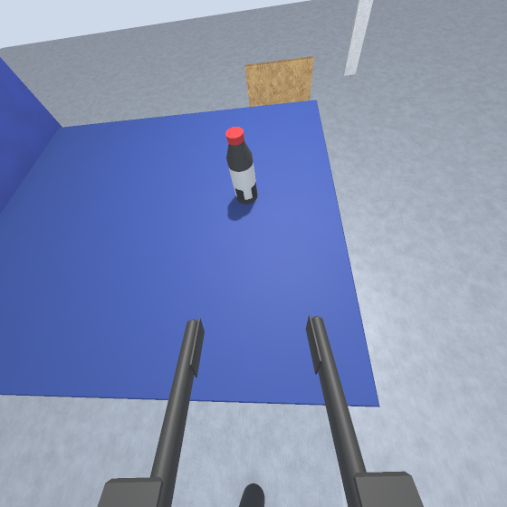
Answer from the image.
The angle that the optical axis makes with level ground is 61°.
